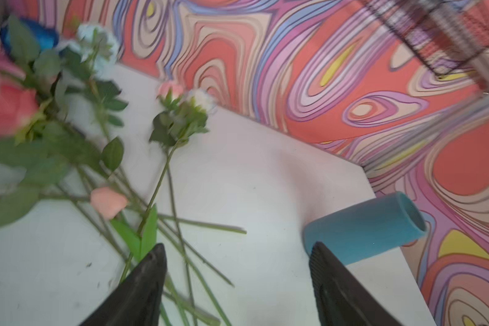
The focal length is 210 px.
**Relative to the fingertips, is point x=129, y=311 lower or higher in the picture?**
lower

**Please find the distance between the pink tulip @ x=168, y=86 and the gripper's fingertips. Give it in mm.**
440 mm

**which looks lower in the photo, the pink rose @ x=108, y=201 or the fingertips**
the fingertips

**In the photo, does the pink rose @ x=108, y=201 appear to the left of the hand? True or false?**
true

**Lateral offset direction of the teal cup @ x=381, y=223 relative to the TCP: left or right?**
right

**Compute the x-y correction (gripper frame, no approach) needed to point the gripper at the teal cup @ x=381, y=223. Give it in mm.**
249 mm right, then 197 mm down

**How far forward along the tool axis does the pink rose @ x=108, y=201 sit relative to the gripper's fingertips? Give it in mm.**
155 mm

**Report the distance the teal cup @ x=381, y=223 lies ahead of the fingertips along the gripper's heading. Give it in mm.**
193 mm

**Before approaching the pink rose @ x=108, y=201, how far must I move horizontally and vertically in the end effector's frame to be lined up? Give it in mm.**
178 mm left, then 114 mm down

